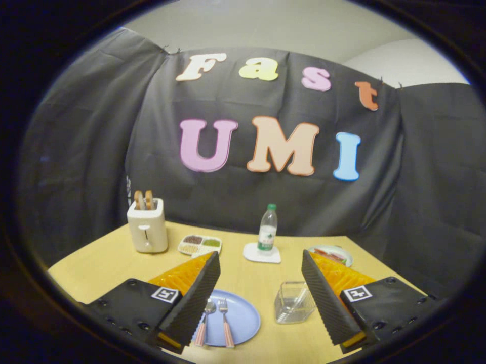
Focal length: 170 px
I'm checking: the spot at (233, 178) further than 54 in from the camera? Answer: No.
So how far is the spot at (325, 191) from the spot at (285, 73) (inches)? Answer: 32.5 in.
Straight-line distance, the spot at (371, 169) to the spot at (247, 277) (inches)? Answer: 35.1 in.
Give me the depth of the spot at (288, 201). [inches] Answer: 31.7 in.
